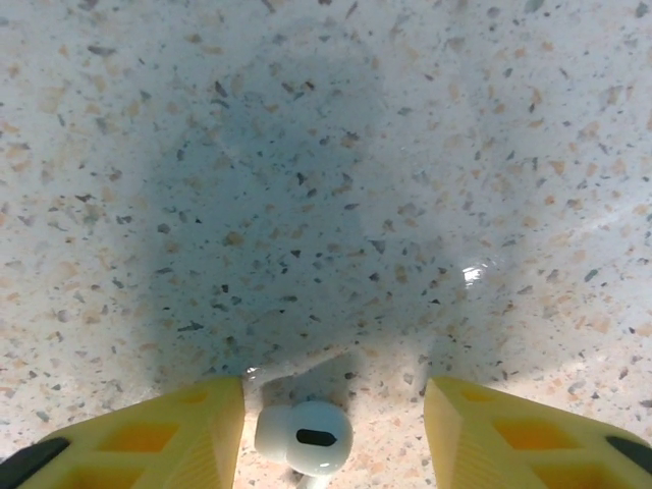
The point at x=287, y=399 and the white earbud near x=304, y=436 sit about 1 centimetre from each other.
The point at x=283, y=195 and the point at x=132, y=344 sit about 5 centimetres from each other.
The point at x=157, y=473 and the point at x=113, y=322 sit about 4 centimetres from each other.
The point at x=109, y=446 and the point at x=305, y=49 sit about 8 centimetres from each other.
